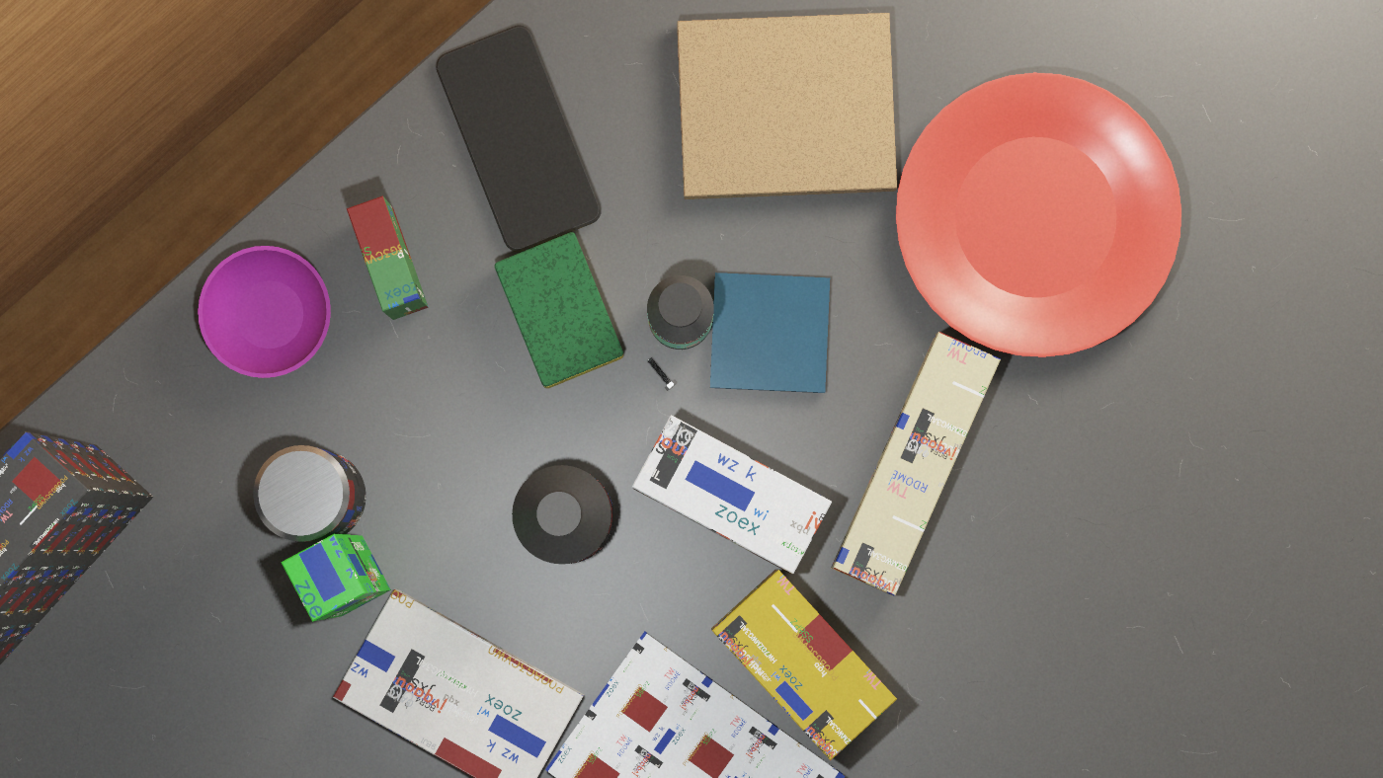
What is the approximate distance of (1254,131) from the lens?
2.298 meters

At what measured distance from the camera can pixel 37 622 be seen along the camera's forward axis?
7.444 ft

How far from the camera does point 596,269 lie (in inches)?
90.24

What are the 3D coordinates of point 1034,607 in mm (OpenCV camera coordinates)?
(248, 158, 2280)

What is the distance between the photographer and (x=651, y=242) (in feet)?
7.523

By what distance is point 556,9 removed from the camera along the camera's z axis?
90.63 inches

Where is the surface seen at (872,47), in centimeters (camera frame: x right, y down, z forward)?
(13.1, -24.6, 228.0)

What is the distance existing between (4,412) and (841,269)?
101.7 centimetres

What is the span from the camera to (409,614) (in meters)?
2.251

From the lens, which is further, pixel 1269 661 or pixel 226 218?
pixel 226 218

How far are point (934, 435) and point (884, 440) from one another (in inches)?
1.99

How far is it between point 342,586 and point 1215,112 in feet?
2.385

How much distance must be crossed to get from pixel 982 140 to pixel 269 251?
1.708 ft

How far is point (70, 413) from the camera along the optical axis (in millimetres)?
2286

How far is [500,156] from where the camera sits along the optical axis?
228.8cm

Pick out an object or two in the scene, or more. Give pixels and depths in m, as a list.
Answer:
- box (387, 258): 2.209 m
- sponge (559, 310): 2.259 m

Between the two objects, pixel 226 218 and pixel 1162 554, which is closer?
pixel 1162 554
